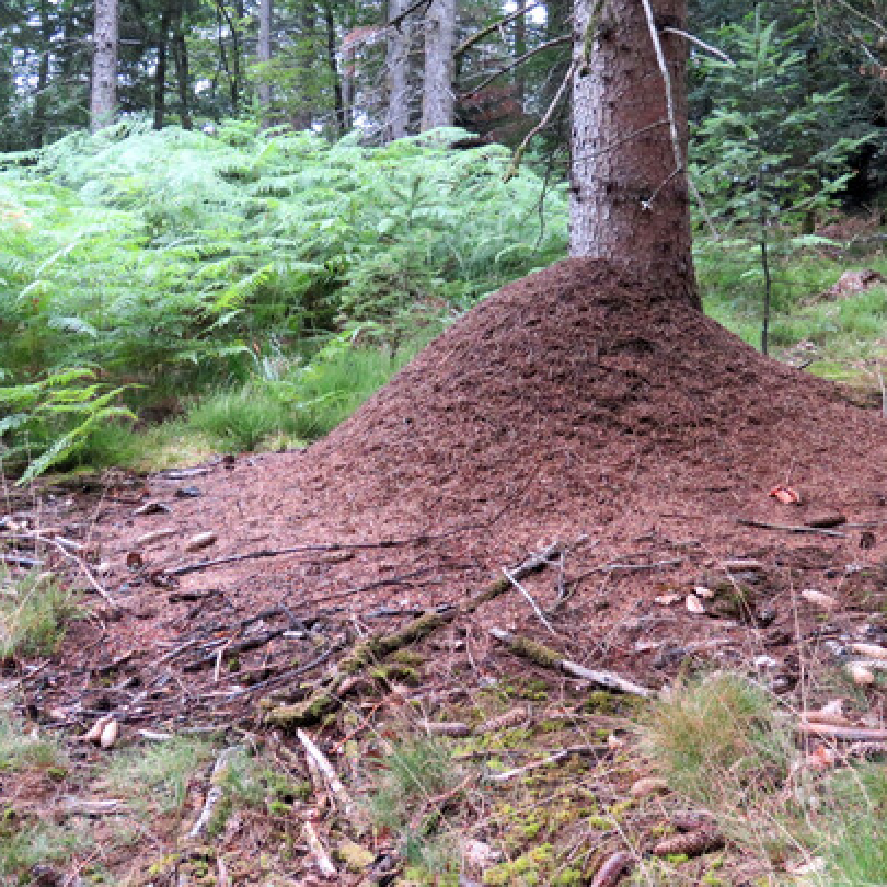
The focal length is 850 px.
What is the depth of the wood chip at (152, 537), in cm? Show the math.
Opposite edges: (133, 544), (176, 529)
True size ≈ 18.0 cm
Size in the image = √((176 - 133)² + (544 - 529)²) = 46 px
Depth = focal length × true size / size in the image = 850 × 18.0 / 46 = 332.6 cm
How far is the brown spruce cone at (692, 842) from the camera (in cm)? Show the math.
Opposite edges: (650, 853), (724, 837)
True size ≈ 13.3 cm
Size in the image = √((724 - 650)² + (853 - 837)²) = 76 px
Depth = focal length × true size / size in the image = 850 × 13.3 / 76 = 148.8 cm
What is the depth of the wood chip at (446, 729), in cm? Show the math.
Opposite edges: (422, 728), (471, 728)
True size ≈ 11.0 cm
Size in the image = 471 - 422 = 49 px
Depth = focal length × true size / size in the image = 850 × 11.0 / 49 = 190.8 cm
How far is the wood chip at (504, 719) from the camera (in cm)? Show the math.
Opposite edges: (473, 728), (528, 713)
True size ≈ 13.1 cm
Size in the image = √((528 - 473)² + (728 - 713)²) = 57 px
Depth = focal length × true size / size in the image = 850 × 13.1 / 57 = 195.4 cm
